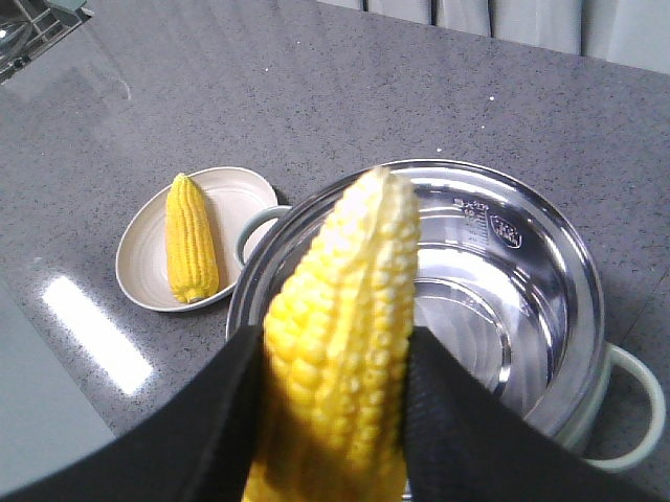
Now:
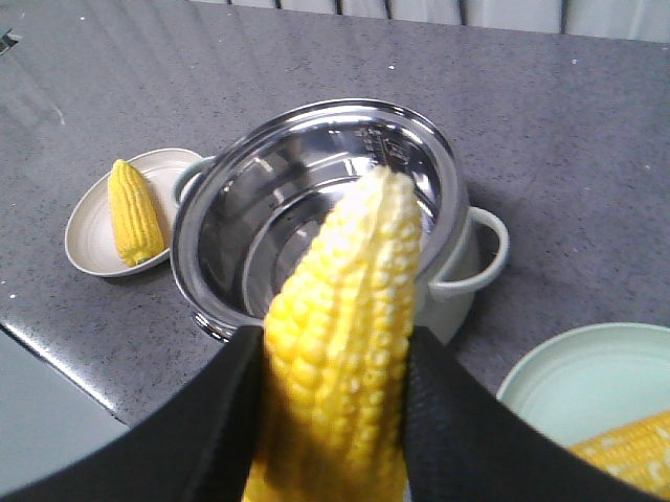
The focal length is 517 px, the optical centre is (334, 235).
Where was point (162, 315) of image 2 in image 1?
hidden
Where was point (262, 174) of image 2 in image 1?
hidden
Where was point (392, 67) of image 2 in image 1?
[492, 98]
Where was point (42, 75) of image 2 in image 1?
[111, 59]
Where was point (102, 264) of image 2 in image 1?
[152, 292]
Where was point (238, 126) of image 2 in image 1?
[309, 146]
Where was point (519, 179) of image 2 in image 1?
[645, 268]
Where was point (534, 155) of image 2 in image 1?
[666, 239]
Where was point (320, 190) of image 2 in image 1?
hidden
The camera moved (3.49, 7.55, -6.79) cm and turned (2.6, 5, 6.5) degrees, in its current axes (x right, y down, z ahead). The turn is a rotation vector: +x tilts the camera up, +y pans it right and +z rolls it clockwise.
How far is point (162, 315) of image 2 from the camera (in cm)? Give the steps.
Same point in image 1: hidden, so can't triangulate
Depth by eye ~ 53.4 cm
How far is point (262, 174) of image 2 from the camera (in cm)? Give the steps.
Same point in image 1: hidden, so can't triangulate
Depth by eye ~ 48.4 cm
